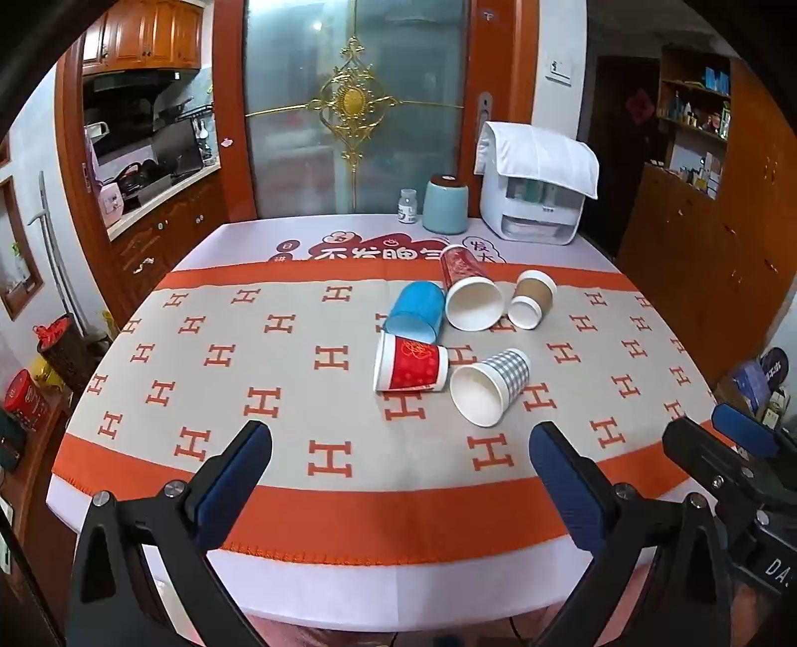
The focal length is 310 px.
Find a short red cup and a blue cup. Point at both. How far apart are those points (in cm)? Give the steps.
Short red cup: pixel (408, 365), depth ≈ 33.0 cm
Blue cup: pixel (416, 315), depth ≈ 38.5 cm
Difference across the image ≈ 5.9 cm
Depth difference = 38.5 - 33.0 = 5.5 cm
Distance = sqrt(difference across the image^2 + depth difference^2) = sqrt(5.9^2 + 5.5^2) = 8.1 cm
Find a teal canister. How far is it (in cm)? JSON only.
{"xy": [447, 194], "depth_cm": 64.9}
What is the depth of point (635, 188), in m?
1.651
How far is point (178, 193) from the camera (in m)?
1.372
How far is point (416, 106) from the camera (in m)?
0.649
